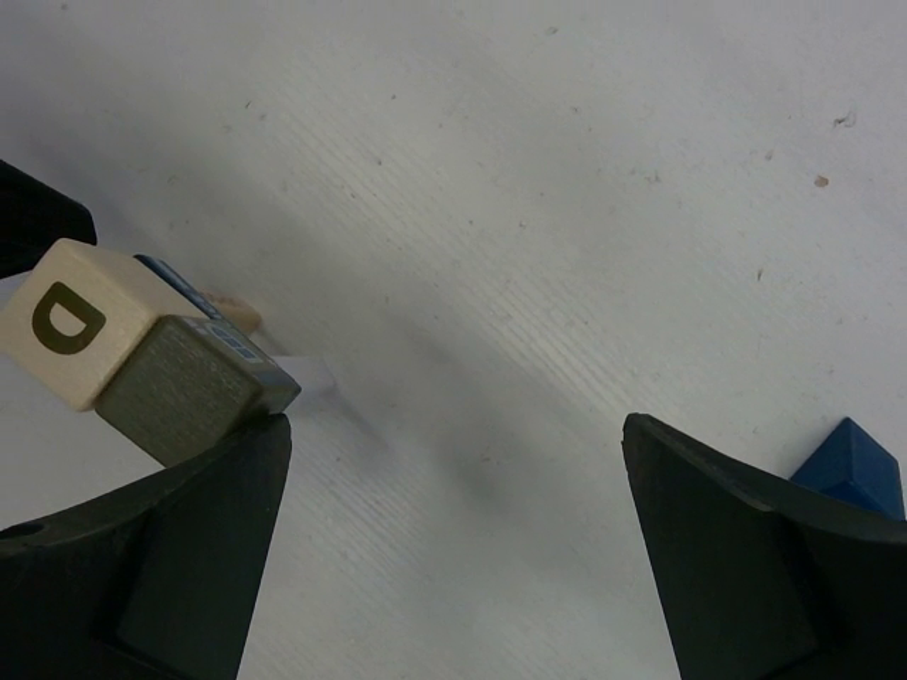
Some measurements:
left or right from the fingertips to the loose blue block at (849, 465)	right
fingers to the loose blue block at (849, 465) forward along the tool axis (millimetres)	17
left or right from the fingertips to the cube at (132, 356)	left
